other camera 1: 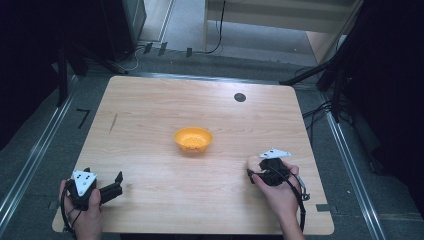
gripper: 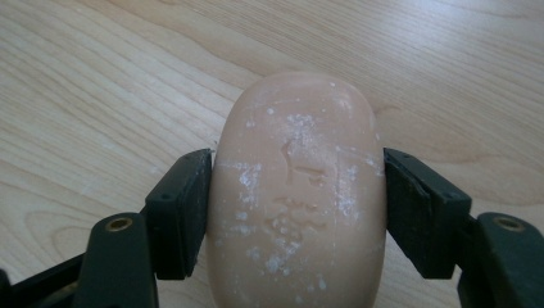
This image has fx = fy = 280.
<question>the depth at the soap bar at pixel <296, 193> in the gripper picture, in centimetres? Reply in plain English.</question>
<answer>Close to 7.3 centimetres.</answer>
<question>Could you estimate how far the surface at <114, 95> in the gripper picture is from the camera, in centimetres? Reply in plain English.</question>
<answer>14.1 centimetres or so.</answer>
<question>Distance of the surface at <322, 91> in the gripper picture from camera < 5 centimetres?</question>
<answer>no</answer>
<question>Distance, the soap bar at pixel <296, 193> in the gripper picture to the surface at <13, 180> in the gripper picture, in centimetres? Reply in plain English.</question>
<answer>13.5 centimetres or so.</answer>
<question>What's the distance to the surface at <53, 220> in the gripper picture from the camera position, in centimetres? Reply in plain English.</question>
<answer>I'd say 12.1 centimetres.</answer>
